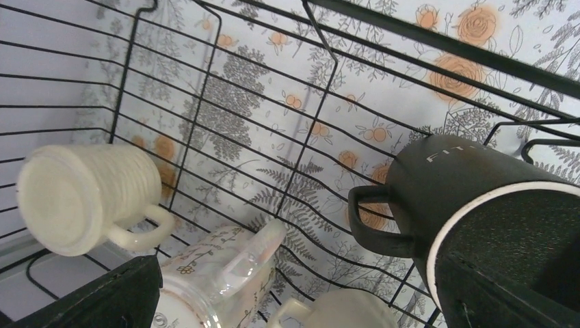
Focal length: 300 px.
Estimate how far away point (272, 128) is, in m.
0.303
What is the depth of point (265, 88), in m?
0.299
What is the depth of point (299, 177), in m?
0.303
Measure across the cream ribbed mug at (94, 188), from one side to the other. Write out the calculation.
Actual size ≈ 9.1 cm
Edges: (91, 145), (98, 244)
Size in the image = √((98 − 91)² + (244 − 145)²) = 99 px
